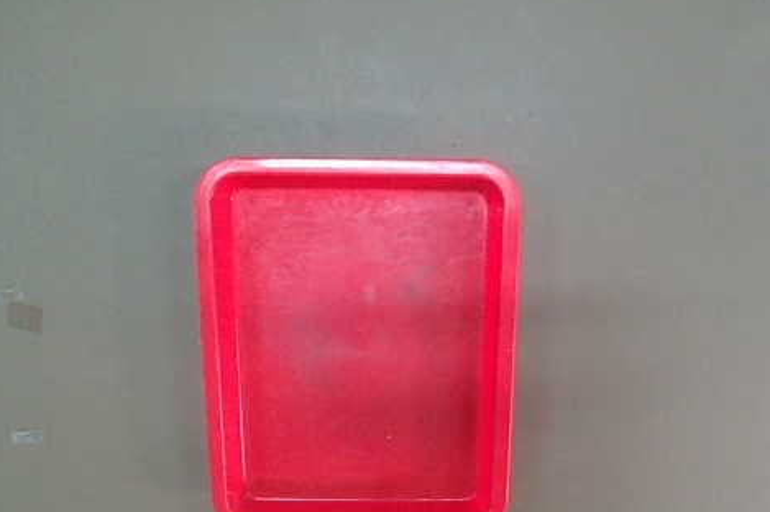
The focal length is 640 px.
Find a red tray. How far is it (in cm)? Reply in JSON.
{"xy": [357, 278], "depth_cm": 55.3}
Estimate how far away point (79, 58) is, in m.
0.51
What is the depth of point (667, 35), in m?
0.52
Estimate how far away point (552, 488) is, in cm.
59.7
